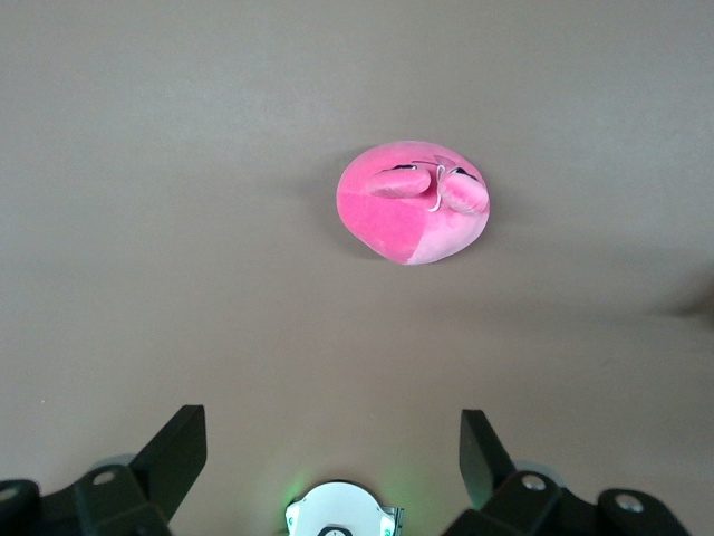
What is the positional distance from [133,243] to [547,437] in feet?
2.26

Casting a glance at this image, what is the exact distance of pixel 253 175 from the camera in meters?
0.60

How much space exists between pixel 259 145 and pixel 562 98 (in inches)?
15.84

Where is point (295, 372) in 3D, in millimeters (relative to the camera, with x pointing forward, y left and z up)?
(667, 101, -154)

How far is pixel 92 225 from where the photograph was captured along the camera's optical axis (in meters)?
0.64

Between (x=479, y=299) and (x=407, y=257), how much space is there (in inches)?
6.56

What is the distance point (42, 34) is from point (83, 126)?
12.5 centimetres

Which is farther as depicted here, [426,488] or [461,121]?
[426,488]

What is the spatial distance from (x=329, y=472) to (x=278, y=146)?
0.52 m

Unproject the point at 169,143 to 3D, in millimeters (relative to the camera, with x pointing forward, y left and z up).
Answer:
(603, 268, 181)

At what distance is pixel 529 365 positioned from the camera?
632 millimetres

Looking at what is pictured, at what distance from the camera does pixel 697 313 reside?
0.59m

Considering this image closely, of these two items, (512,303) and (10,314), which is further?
(10,314)

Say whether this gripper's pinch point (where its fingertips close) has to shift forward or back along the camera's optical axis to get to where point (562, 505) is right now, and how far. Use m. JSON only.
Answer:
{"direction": "back", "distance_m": 0.064}

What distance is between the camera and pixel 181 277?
647mm

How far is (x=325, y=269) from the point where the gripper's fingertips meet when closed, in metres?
0.47

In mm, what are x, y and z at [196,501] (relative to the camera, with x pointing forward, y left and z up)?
(742, 283, -396)

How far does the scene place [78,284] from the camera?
66.4 cm

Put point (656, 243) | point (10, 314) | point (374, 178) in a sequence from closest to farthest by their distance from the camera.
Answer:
point (374, 178)
point (656, 243)
point (10, 314)

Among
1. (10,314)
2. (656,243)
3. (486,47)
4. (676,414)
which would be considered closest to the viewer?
(486,47)

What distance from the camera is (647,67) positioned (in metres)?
0.53

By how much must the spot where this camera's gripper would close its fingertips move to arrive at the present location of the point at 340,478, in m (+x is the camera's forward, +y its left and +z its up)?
(0.540, 0.022, -0.274)

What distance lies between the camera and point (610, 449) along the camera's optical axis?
0.65m

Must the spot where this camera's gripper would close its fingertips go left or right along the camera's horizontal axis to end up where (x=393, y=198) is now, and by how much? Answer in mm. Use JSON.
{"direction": "right", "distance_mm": 44}

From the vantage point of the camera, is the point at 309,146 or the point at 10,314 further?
the point at 10,314

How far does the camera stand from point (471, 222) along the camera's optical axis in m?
0.48

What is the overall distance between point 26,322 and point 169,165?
1.181 feet
